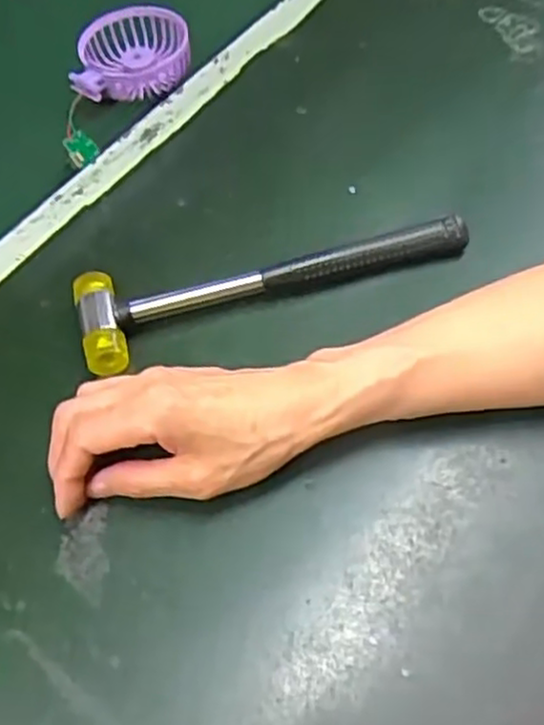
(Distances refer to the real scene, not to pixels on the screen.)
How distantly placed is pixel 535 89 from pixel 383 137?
0.399ft

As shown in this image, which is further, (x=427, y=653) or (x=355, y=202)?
(x=355, y=202)

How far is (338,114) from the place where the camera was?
532mm

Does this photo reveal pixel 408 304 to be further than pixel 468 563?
Yes

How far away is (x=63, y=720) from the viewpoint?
33.1cm

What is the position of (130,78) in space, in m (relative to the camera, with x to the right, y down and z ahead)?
(-0.112, -0.225, 0.581)

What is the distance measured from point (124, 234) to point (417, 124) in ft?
0.734

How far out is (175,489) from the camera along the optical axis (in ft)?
1.187

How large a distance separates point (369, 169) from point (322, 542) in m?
0.266

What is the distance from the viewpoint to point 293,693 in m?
0.332

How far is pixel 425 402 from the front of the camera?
1.233 feet

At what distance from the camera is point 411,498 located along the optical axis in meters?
0.379

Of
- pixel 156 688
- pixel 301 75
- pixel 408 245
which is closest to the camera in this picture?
pixel 156 688

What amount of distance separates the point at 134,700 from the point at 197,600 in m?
0.052

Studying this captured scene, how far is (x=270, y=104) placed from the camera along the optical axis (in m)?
0.537

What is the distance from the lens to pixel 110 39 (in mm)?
619

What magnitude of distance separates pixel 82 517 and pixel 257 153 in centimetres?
27.8

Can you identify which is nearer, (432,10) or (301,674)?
(301,674)

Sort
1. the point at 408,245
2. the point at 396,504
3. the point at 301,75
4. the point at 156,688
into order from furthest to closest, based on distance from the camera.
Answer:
the point at 301,75 → the point at 408,245 → the point at 396,504 → the point at 156,688

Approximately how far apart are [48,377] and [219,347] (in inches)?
4.10

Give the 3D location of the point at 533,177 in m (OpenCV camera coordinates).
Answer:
(0.177, -0.125, 0.496)

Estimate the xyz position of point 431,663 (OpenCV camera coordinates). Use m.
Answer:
(0.074, 0.139, 0.337)

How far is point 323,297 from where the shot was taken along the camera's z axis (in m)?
0.453
